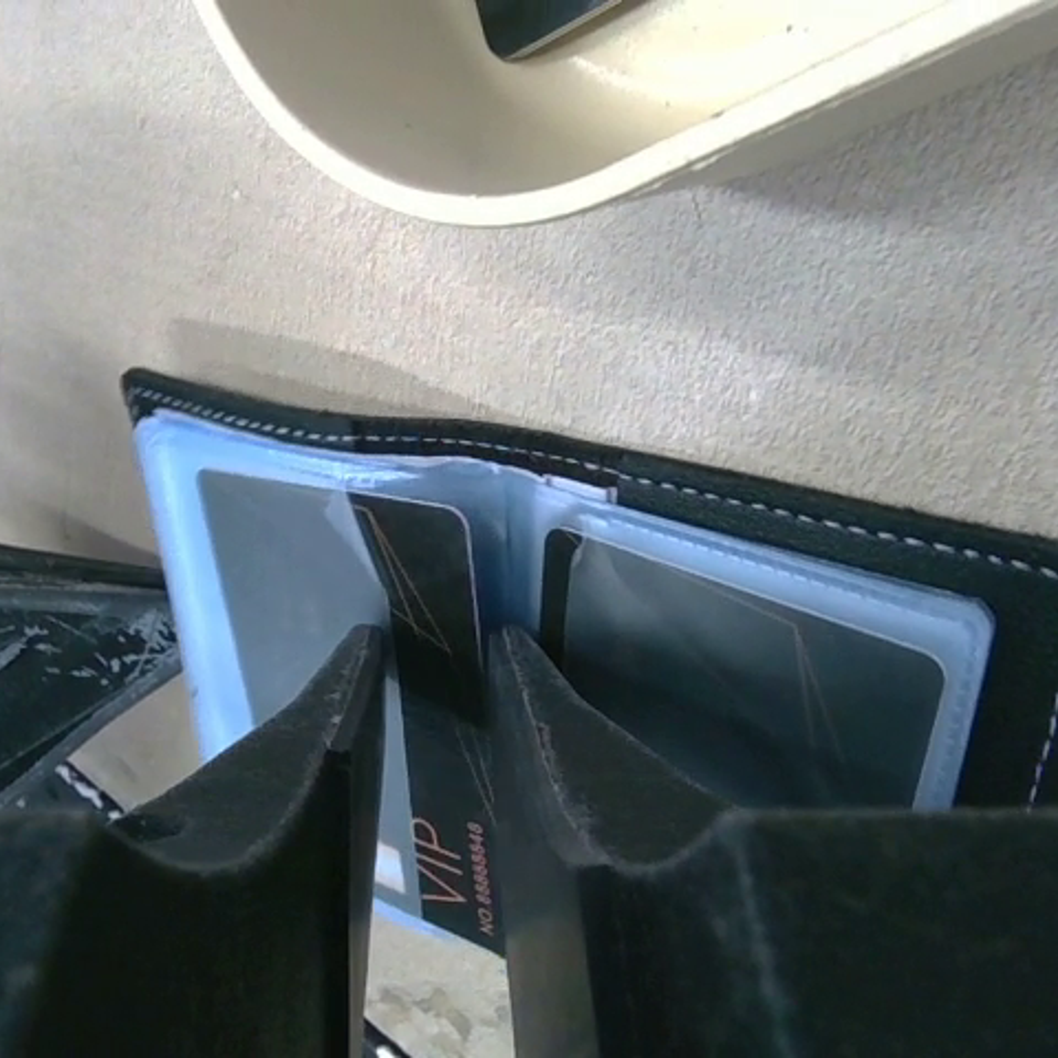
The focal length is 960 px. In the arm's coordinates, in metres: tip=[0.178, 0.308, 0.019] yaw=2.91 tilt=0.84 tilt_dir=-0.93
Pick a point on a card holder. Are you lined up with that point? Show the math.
Card holder: at (838, 649)
Where the gripper would land if lowered straight down: (435, 642)
Offset right in the picture ≈ 0.058 m
Offset up in the picture ≈ 0.017 m
Picture right, in the arm's axes = (cos(yaw), sin(yaw)) = (cos(2.91), sin(2.91)) = (-0.973, 0.230)
Picture up, in the arm's axes = (-sin(yaw), cos(yaw)) = (-0.230, -0.973)
Move = offset right × picture right + offset up × picture up = 0.058 × (-0.973, 0.230) + 0.017 × (-0.230, -0.973) = (-0.060, -0.003) m
Goal = tip + move = (0.178, 0.308) + (-0.060, -0.003) = (0.118, 0.305) m
Length of the move = √((-0.060)² + (-0.003)²) = 0.060 m
Lined up (within 0.02 m)? 0.060 ≥ 0.02, so no
